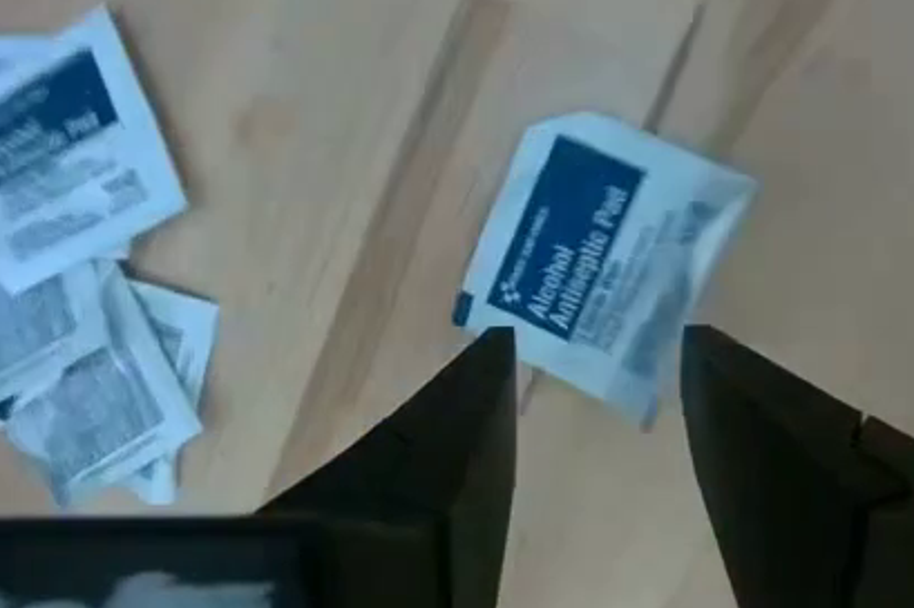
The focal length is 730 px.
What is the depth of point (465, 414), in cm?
7.6
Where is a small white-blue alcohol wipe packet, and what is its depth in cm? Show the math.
Location: (617, 213)
Edge pixels: (545, 369), (651, 135)
Span in pixels = √((651 - 545)² + (369 - 135)²) = 257 px
Physical span ≈ 5.0 cm
Depth = focal length · physical span / span in pixels = 730 · 5.0 / 257 = 14.2 cm
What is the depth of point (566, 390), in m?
0.147
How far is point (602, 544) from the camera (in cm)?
14.9
